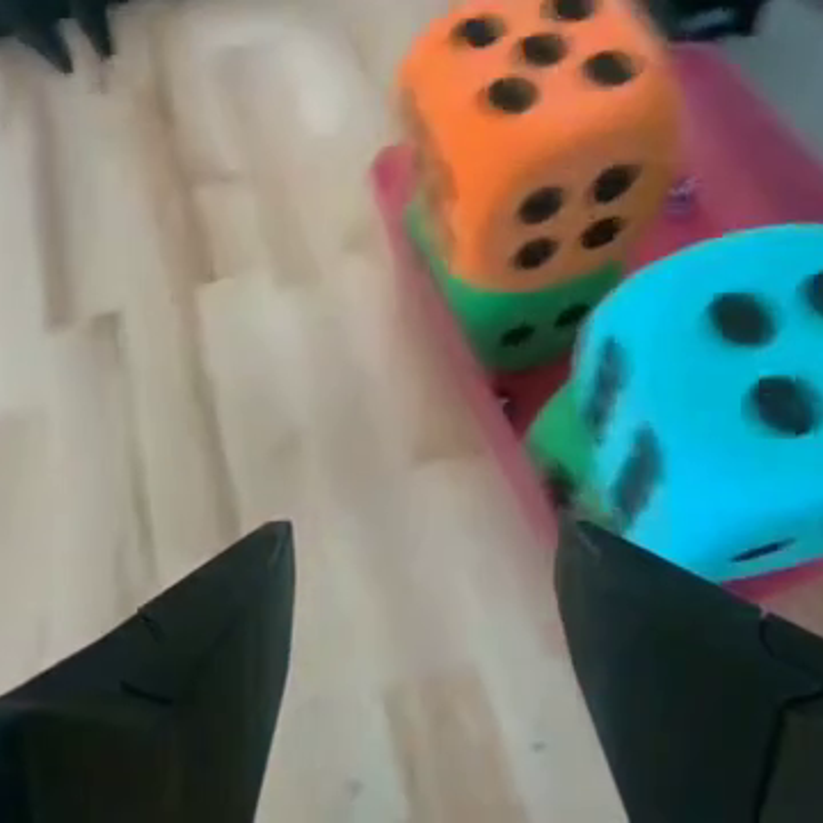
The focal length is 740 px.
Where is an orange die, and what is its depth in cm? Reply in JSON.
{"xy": [542, 99], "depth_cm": 23.0}
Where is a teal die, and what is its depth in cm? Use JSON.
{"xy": [785, 385], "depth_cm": 17.9}
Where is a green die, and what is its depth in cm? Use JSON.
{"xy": [522, 323], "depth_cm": 32.8}
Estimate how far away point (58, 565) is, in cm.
35.2
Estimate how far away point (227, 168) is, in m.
0.457
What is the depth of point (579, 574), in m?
0.097
